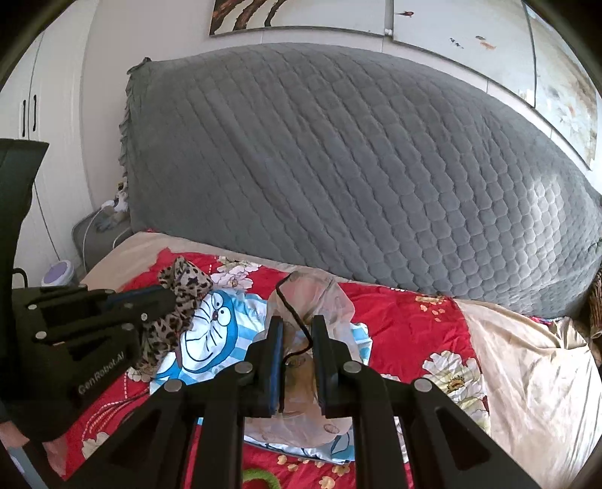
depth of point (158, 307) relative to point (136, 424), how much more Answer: 0.095 m.
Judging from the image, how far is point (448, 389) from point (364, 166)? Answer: 0.491 m.
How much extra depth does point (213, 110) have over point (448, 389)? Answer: 0.167 m.
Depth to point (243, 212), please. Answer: 0.584 m.
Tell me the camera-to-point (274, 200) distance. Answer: 0.553 m.
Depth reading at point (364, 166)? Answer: 0.477 m.
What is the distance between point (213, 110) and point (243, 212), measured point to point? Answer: 0.293 m.
